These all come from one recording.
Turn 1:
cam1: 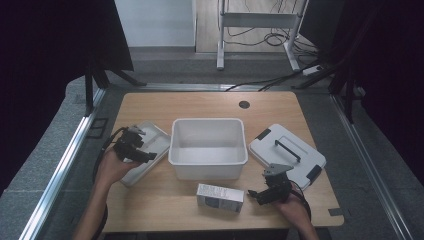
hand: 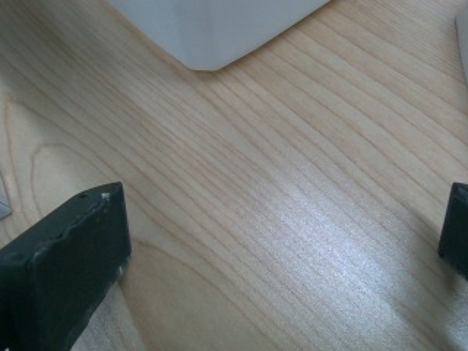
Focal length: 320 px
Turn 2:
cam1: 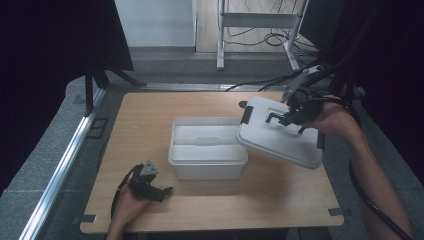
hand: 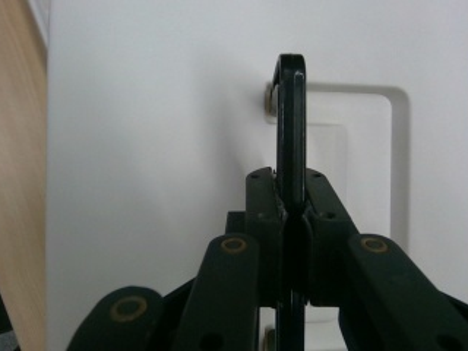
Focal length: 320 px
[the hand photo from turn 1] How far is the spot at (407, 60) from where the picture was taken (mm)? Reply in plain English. Close to 126 mm.
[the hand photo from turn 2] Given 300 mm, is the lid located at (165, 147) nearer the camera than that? Yes.
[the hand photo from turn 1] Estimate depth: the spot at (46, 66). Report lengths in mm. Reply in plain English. The camera is 137 mm from the spot at (46, 66).
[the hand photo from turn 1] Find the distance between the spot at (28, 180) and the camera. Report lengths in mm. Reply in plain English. I'd say 113 mm.
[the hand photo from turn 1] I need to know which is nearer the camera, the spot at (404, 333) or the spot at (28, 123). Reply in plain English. Closer: the spot at (404, 333)
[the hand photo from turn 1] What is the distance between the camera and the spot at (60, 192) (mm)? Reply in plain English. Somewhere near 110 mm.
